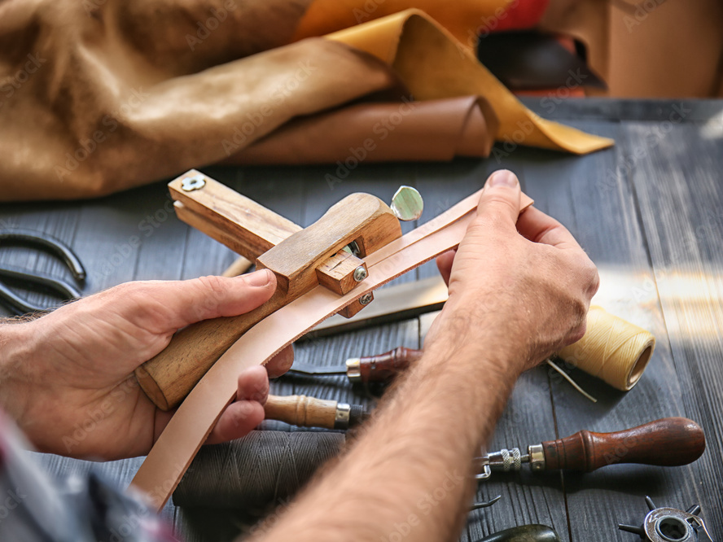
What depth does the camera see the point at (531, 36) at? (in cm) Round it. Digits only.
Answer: 90
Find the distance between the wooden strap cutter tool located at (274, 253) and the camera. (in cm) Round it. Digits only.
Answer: 55
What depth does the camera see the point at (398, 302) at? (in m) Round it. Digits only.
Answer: 0.64
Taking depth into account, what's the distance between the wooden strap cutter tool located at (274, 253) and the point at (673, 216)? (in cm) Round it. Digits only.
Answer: 33
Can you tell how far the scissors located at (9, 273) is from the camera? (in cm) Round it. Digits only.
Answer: 67
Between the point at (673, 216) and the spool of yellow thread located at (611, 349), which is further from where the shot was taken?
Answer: point at (673, 216)
